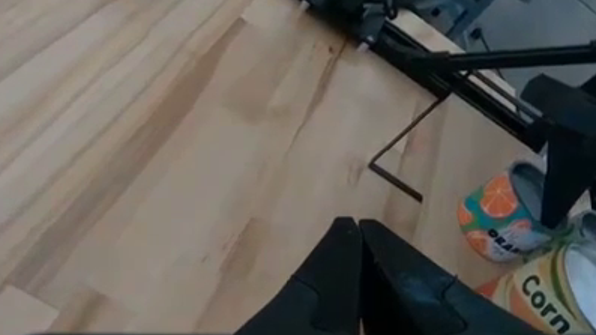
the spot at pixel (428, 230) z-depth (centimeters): 38
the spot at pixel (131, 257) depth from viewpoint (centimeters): 41
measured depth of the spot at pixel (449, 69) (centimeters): 73
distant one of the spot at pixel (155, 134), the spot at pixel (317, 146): spot at pixel (317, 146)
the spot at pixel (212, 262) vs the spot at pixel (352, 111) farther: spot at pixel (352, 111)
